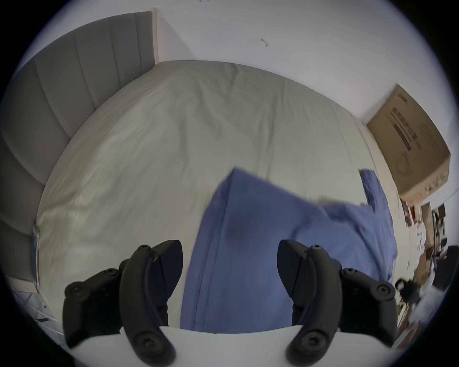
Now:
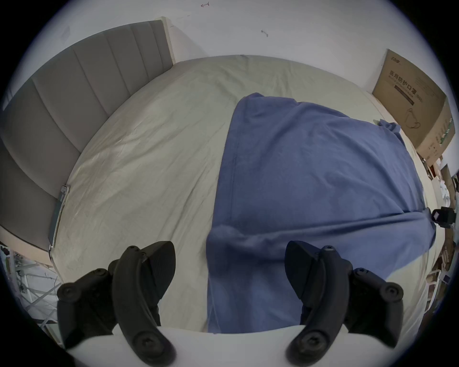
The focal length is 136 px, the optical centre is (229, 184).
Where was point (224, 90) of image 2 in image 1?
[186, 140]
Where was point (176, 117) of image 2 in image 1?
[121, 189]
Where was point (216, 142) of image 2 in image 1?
hidden
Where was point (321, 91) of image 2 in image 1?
[315, 139]
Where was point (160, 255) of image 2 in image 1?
on the gripper
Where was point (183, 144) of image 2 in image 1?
[126, 244]
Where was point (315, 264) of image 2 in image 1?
on the gripper
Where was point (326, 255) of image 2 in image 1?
on the gripper
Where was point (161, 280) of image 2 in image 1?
on the gripper
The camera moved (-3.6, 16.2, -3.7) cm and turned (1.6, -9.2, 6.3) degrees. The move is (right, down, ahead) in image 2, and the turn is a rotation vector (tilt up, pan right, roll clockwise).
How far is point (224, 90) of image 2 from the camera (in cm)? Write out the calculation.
Match in image 1: (186, 140)
Lens distortion: too large to triangulate
Depth by eye ≈ 28.2 cm
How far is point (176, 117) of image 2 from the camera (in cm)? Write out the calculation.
Match in image 1: (121, 189)
Lens distortion: too large to triangulate
Depth by eye ≈ 23.6 cm
